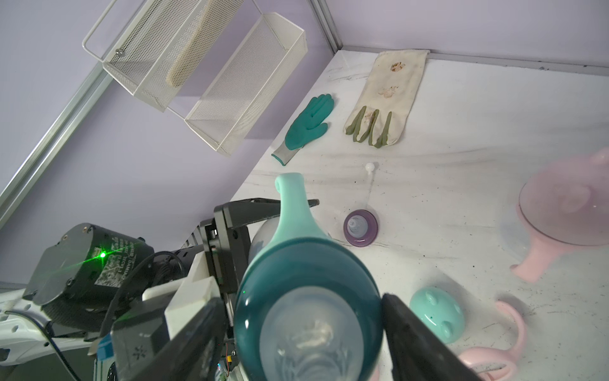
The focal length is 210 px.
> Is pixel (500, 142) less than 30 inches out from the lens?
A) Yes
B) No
A) Yes
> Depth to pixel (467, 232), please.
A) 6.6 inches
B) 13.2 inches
B) 13.2 inches
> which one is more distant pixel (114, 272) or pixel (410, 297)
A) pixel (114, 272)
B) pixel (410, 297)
B) pixel (410, 297)
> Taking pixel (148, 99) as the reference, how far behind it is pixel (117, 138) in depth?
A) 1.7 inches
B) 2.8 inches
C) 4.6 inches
C) 4.6 inches
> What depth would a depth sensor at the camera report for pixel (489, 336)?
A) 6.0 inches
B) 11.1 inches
B) 11.1 inches
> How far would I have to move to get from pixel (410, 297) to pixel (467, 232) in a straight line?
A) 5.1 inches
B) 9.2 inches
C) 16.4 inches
A) 5.1 inches
